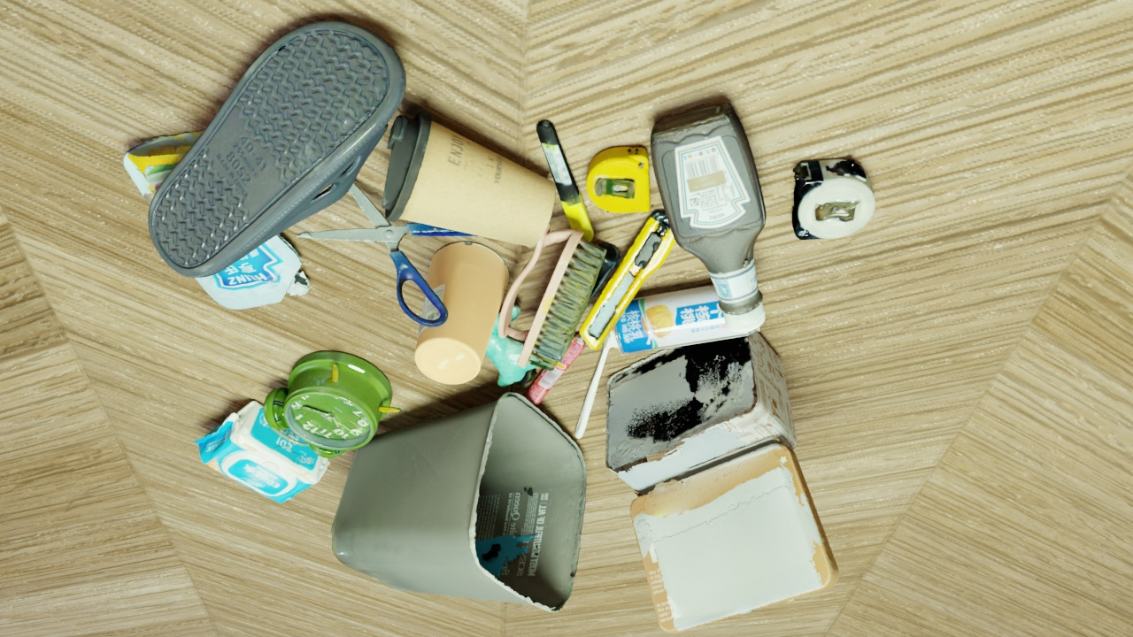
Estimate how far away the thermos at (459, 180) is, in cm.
67.6
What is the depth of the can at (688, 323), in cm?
77.9
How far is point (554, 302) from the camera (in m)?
0.713
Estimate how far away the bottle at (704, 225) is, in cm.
68.0
